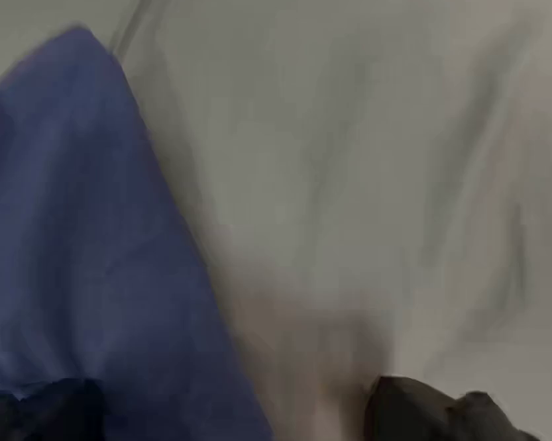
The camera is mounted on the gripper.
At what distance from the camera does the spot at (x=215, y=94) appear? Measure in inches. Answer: 5.4
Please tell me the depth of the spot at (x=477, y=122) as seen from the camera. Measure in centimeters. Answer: 14.0
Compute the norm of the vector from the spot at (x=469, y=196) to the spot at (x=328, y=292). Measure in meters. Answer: 0.064
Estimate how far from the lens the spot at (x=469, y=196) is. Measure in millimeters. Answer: 125
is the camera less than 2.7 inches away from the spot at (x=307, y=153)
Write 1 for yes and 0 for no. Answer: 0
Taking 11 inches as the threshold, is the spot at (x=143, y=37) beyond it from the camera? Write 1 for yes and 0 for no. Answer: 0
